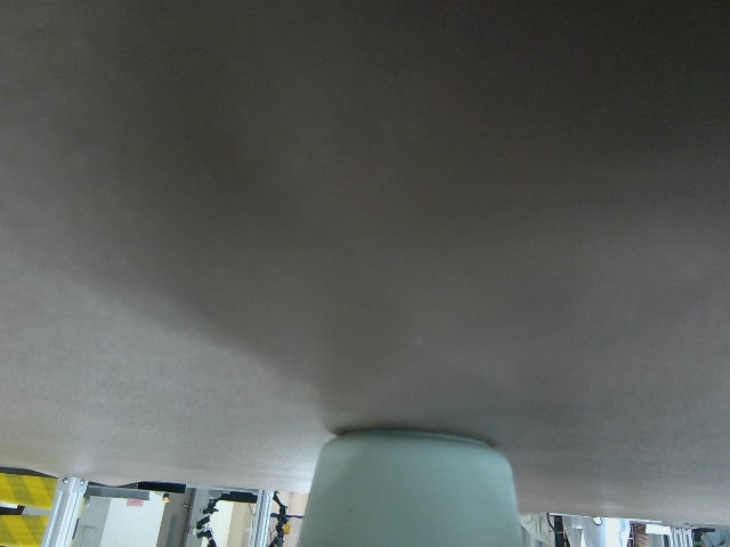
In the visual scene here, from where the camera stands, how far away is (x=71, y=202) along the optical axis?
0.048 m

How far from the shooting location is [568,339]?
6.7 centimetres

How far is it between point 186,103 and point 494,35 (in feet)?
0.068

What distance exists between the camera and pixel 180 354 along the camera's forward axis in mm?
89

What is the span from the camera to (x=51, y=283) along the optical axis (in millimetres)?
65

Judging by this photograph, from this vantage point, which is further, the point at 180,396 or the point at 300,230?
the point at 180,396

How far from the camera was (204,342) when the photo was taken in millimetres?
82

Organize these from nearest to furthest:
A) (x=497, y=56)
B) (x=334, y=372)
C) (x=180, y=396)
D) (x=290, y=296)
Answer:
(x=497, y=56) → (x=290, y=296) → (x=334, y=372) → (x=180, y=396)

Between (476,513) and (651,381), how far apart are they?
2.53 inches

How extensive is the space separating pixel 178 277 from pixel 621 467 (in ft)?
0.559

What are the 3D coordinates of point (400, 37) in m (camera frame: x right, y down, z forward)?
(0.002, -0.014, 0.031)

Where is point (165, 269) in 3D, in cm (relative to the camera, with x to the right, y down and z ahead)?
(-2.2, -0.1, 5.9)

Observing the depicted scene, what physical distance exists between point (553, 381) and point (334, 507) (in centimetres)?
7.1

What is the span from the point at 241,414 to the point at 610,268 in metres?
0.114

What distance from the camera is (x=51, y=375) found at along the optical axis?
0.376 ft

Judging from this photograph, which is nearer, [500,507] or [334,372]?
[334,372]

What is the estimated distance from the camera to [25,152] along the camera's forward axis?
0.042 metres

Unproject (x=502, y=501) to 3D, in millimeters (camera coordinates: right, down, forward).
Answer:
(35, 58, 135)

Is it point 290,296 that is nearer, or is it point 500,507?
point 290,296

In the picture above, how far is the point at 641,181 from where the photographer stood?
0.130ft

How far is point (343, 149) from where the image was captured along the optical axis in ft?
0.130

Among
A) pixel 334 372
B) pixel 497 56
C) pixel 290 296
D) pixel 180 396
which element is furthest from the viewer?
pixel 180 396
